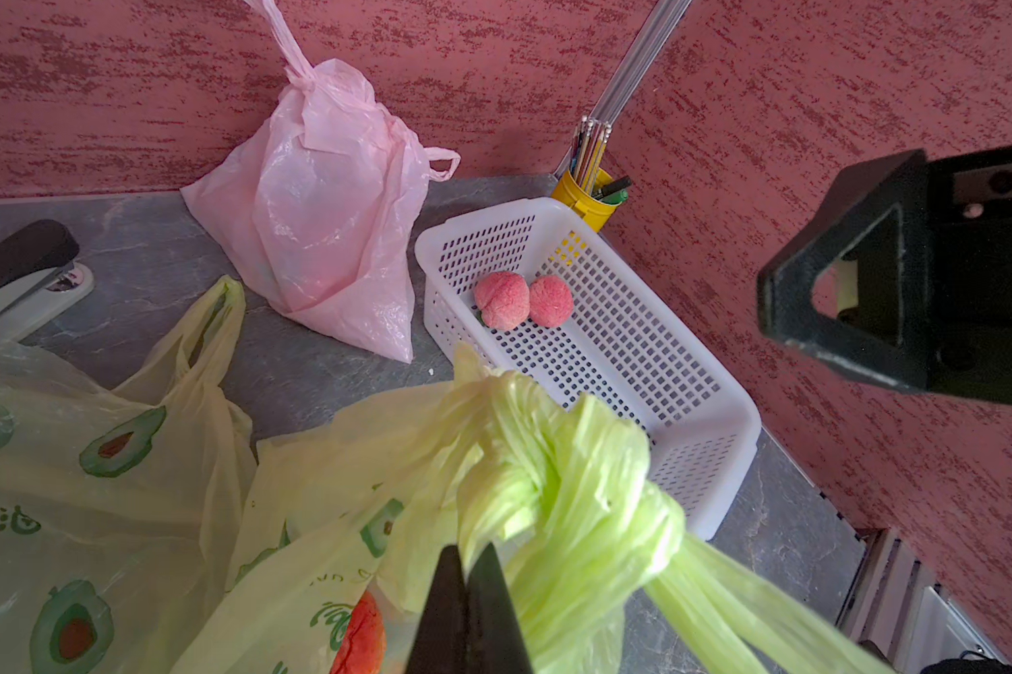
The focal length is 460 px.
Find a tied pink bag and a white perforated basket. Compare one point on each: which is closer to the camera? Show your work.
Tied pink bag: at (315, 222), depth: about 39.5 cm
White perforated basket: at (727, 412), depth: about 50.4 cm
Comparison: 39.5 < 50.4
Answer: tied pink bag
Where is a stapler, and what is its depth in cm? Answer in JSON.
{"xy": [15, 272], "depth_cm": 32.5}
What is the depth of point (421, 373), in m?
0.48
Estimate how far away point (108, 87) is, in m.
0.41
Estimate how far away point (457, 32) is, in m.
0.55
